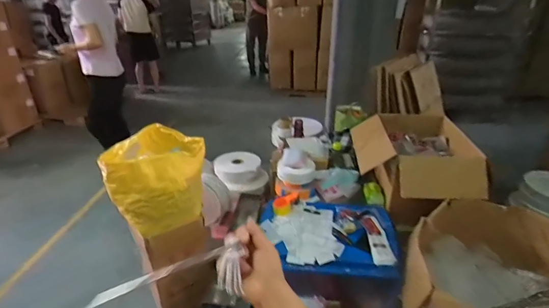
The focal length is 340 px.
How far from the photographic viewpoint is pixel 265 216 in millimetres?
1732

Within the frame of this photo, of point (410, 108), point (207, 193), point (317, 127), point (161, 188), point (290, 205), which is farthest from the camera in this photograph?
point (317, 127)

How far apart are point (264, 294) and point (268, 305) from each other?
0.015m

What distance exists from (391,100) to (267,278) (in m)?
2.182

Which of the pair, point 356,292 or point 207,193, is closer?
point 356,292

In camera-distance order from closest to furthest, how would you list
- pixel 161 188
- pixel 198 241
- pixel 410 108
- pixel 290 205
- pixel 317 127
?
pixel 161 188, pixel 198 241, pixel 290 205, pixel 410 108, pixel 317 127

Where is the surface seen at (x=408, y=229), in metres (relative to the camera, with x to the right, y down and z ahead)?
(0.692, 0.391, 1.750)

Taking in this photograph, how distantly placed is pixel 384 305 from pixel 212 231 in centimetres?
119.3

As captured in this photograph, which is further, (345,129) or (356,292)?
(345,129)

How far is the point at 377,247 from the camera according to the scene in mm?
1478

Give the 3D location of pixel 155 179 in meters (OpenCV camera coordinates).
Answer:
(-0.464, 0.098, 1.321)

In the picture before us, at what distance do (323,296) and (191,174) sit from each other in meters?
0.811

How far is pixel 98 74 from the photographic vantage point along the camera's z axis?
8.053 ft

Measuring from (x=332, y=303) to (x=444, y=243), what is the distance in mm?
572

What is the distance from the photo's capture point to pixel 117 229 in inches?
66.03

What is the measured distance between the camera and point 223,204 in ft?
7.239

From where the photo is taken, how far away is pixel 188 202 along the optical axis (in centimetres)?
141.7

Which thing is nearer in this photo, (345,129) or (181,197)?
(181,197)

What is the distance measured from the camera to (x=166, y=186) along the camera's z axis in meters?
1.343

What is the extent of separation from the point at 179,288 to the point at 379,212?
1.006m

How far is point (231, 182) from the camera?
2429 millimetres

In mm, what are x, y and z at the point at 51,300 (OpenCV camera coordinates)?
(-992, 650, 1502)

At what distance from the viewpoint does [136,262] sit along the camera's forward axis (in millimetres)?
1667
